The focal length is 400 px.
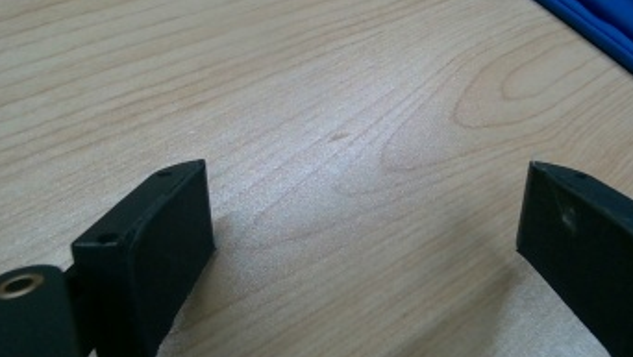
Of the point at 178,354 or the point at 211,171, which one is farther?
the point at 211,171

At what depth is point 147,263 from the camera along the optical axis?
6.5cm

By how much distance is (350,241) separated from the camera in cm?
10.6

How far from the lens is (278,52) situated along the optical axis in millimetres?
135

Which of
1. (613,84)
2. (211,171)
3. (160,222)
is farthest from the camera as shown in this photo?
(613,84)

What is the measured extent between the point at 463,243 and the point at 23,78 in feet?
0.458

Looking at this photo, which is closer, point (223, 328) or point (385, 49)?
point (223, 328)

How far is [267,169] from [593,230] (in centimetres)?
7.8

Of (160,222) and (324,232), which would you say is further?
(324,232)

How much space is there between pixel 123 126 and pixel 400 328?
0.095 m

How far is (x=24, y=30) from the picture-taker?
5.26 inches

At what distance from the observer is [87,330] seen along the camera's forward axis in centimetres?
6.2

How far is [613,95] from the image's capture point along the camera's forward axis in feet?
0.439

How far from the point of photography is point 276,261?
103mm

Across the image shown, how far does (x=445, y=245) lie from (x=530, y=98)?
0.207 ft

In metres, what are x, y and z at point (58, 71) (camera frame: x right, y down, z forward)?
(-0.081, -0.034, 0.126)

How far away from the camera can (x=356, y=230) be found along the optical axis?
0.352 feet

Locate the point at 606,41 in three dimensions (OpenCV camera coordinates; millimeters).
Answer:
(107, -51, 142)

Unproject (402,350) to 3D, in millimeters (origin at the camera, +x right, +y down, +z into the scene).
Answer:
(20, 40, 94)

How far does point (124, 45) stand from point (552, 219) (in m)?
0.134

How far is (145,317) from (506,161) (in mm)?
104

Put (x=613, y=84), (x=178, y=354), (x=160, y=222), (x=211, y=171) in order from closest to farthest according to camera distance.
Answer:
(x=160, y=222) < (x=178, y=354) < (x=211, y=171) < (x=613, y=84)

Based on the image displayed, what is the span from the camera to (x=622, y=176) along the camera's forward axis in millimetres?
119
